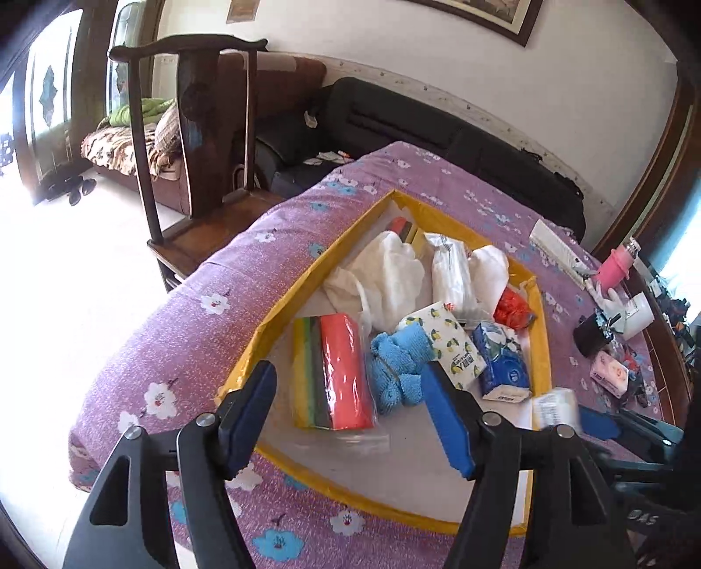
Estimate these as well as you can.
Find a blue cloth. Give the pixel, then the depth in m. (x=399, y=359), 0.165 meters
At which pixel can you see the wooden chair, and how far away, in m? (x=197, y=131), 0.507 meters
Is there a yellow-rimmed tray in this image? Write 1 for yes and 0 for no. 1
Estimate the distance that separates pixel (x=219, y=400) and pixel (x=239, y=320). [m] 0.063 meters.
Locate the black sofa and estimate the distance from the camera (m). (x=438, y=136), 1.304 meters
